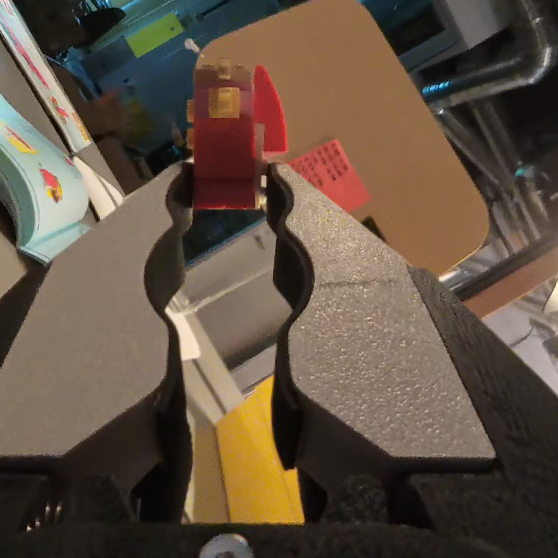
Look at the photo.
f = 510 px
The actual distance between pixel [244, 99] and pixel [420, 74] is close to 411 centimetres.
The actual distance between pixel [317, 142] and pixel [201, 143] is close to 44 centimetres.
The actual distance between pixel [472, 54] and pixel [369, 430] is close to 381 centimetres.
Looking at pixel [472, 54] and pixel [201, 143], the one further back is pixel [472, 54].
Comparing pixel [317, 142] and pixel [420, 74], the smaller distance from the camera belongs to pixel [317, 142].
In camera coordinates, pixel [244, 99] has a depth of 13 centimetres.
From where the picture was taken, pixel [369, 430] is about 7 centimetres away.
